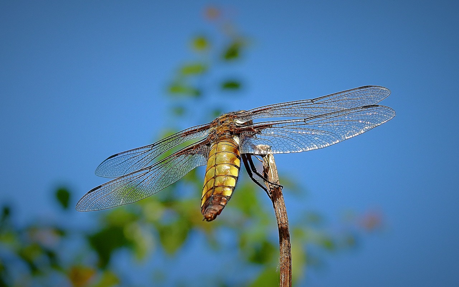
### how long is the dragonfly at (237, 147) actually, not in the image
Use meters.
It's 0.070 m long.

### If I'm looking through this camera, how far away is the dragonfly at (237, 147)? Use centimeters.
Roughly 8.5 cm from the viewpoint.

